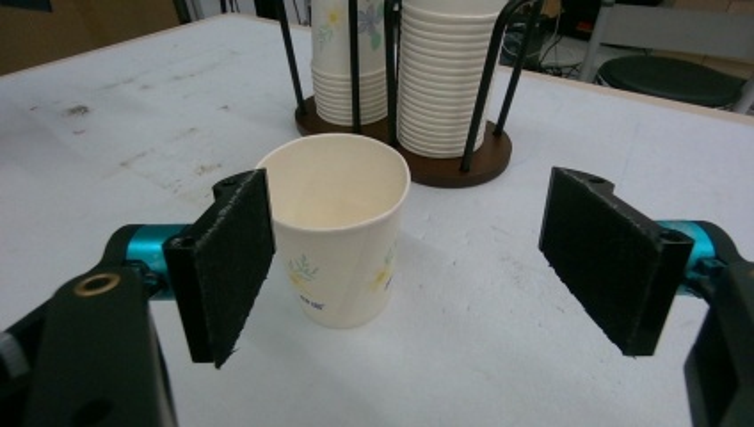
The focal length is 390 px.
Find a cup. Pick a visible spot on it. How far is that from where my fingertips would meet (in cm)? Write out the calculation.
Where the fingertips would meet: at (407, 235), depth ~ 11.2 cm
Cup: at (338, 175), depth ~ 20.2 cm
Ahead = object depth - fingertip depth = 20.2 - 11.2 = 9.0 cm
Right of the fingertips ~ -2.8 cm
Down from the fingertips ~ -2.6 cm
Total distance = sqrt(ahead**2 + right**2 + down**2) = sqrt(9.0**2 + (-2.8)**2 + (-2.6)**2) = 9.8 cm
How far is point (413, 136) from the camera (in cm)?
30.0
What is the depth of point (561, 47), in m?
2.169
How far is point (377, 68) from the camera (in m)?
0.324
